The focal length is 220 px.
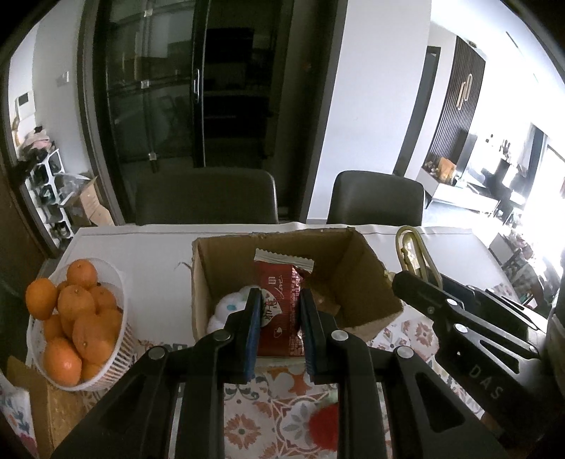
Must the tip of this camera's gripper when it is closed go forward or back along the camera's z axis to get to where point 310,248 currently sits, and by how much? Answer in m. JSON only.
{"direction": "forward", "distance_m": 0.189}

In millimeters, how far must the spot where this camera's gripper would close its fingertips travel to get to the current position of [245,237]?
158

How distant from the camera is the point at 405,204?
0.628 meters

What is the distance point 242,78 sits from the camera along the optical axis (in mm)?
1066

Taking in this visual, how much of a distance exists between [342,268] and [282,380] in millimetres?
210

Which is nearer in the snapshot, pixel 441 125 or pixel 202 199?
pixel 202 199

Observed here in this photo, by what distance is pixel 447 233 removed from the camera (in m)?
0.620

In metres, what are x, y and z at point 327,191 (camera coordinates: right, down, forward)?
(0.335, -0.346, 1.487)

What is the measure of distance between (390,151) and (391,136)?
4.69 inches

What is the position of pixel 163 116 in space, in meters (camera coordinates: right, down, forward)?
(-0.722, -0.764, 1.042)

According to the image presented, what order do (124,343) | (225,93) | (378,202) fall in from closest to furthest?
(124,343) → (378,202) → (225,93)

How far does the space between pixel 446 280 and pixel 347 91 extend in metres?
1.268

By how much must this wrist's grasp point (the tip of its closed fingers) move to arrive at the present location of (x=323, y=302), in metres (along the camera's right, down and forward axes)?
(0.071, 0.066, 0.209)

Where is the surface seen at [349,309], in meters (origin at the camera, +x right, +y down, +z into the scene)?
(0.117, 0.118, 0.344)

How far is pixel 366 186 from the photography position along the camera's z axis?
0.594 metres

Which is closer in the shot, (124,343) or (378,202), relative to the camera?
(124,343)

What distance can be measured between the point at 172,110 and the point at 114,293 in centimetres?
118.7

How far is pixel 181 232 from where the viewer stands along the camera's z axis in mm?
487

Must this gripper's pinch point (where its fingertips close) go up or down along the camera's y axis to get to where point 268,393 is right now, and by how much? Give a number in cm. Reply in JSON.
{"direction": "down", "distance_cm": 19.3}

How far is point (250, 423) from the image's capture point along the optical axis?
0.739 feet

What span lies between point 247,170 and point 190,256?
24.2 cm

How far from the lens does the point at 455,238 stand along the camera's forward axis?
23.86 inches

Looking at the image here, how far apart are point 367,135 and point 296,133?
487 millimetres

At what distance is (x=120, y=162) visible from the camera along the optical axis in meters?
1.182

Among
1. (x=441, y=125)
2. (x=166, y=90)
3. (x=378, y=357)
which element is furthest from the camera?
(x=441, y=125)

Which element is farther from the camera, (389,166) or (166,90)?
(389,166)

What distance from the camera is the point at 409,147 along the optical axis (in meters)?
2.457
